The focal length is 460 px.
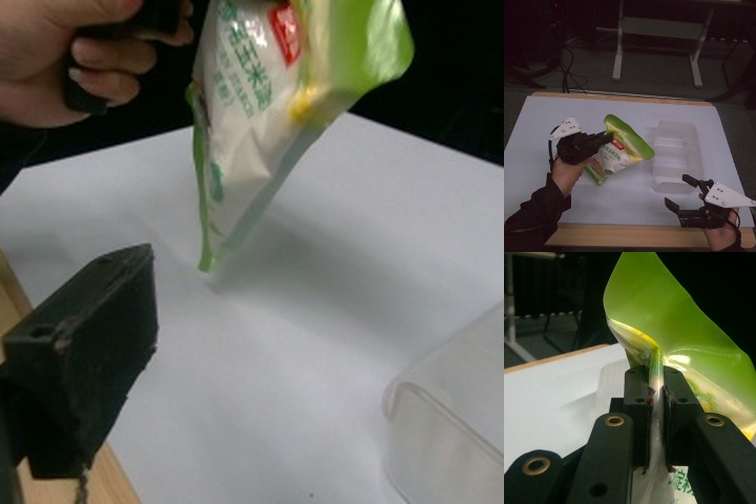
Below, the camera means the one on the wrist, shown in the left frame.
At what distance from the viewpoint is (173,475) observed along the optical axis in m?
0.240

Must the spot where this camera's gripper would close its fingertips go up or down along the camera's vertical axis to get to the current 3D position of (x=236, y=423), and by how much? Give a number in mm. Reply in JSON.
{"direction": "down", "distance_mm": 91}

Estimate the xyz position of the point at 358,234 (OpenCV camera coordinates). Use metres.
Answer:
(0.098, -0.016, 0.416)

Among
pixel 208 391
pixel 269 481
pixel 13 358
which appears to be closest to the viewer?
pixel 13 358

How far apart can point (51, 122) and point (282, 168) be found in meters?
0.146

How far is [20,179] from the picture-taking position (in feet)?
1.804

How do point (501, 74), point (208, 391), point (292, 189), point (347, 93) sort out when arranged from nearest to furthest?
point (347, 93), point (208, 391), point (292, 189), point (501, 74)

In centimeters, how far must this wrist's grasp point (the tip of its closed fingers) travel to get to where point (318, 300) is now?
23.6

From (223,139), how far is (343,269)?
16.5cm

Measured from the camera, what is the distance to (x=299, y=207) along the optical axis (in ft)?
1.518

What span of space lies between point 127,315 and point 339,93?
6.12 inches

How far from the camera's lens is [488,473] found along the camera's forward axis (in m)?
0.150

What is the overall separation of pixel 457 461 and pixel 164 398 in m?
0.175

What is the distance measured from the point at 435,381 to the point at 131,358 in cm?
19.4

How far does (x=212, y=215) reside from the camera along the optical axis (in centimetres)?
29.2

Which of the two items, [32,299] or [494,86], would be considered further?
[494,86]

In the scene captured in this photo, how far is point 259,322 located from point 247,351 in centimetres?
2.9

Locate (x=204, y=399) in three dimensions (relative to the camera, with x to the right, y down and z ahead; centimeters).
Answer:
(-2.8, 8.9, 27.7)

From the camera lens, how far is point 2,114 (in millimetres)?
274

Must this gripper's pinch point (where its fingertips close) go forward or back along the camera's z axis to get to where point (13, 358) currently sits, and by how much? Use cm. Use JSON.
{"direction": "back", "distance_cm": 4.7}

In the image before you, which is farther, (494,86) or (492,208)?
(494,86)

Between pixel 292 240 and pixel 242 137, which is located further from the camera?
pixel 292 240

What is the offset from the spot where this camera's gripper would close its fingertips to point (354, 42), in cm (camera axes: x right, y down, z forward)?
(2.6, -9.6, 8.1)

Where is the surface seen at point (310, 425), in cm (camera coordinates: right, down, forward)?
(3.3, 9.9, 25.8)

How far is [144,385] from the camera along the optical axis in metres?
0.290

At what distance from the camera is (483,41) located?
1.488 meters

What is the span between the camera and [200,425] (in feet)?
0.864
